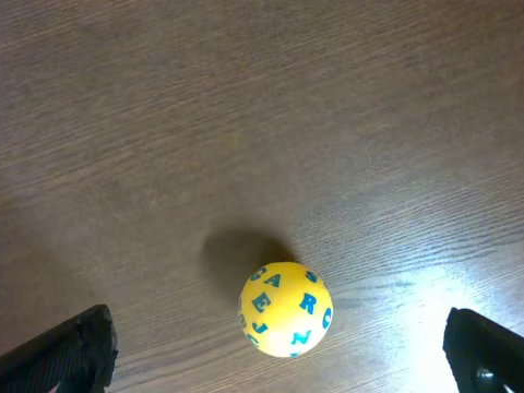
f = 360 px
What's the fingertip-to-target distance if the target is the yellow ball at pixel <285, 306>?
The Euclidean distance from the gripper fingertips to the yellow ball at pixel <285, 306> is 13.7 centimetres.
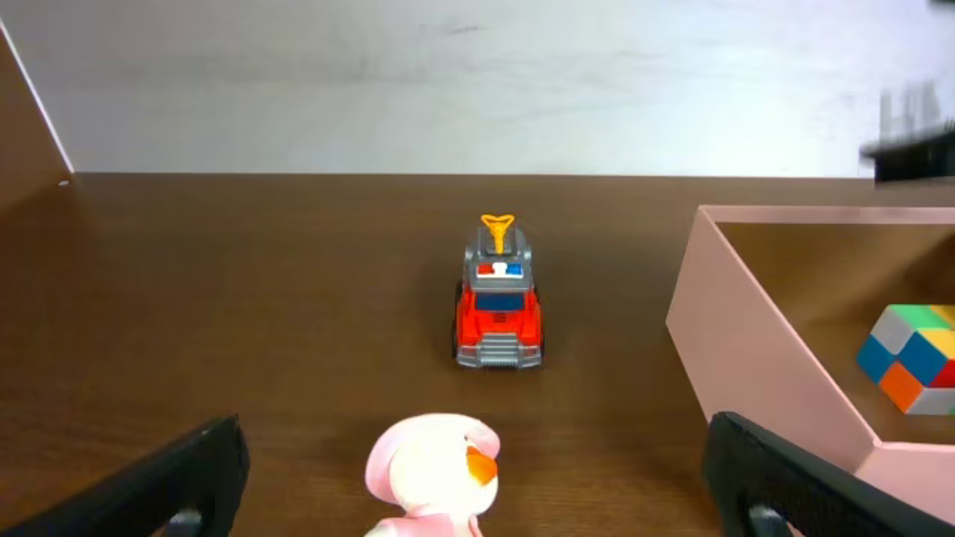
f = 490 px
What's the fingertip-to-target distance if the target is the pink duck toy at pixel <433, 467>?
The Euclidean distance from the gripper fingertips to the pink duck toy at pixel <433, 467> is 14.9 centimetres.
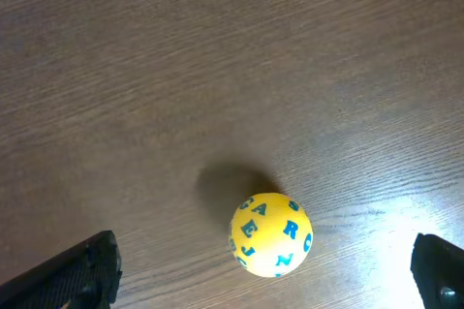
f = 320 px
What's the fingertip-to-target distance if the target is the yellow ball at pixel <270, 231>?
The Euclidean distance from the gripper fingertips to the yellow ball at pixel <270, 231> is 13.7 centimetres.
